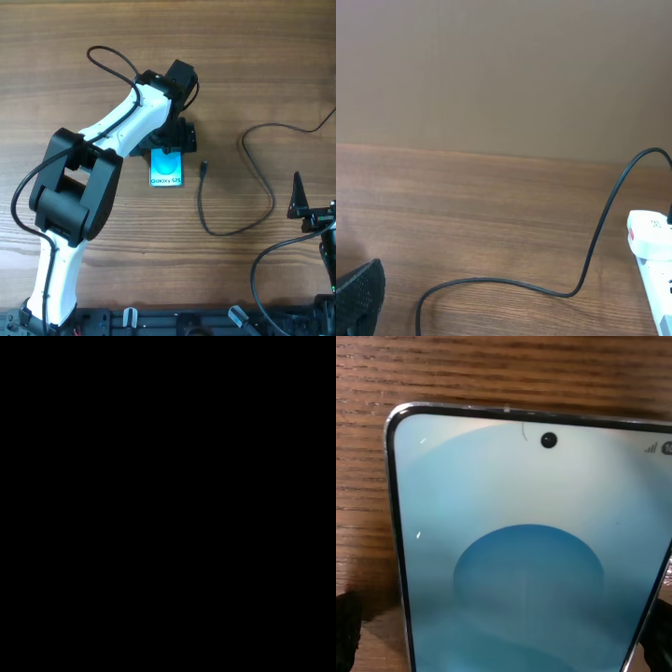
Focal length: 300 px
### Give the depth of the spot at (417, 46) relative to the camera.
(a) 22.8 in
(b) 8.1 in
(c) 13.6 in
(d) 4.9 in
(a)

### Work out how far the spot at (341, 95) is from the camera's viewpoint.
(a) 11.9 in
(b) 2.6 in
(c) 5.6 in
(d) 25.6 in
(d)

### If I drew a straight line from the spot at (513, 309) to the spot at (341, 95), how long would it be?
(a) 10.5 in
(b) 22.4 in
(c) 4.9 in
(b)

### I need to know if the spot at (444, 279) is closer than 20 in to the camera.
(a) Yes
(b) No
(a)

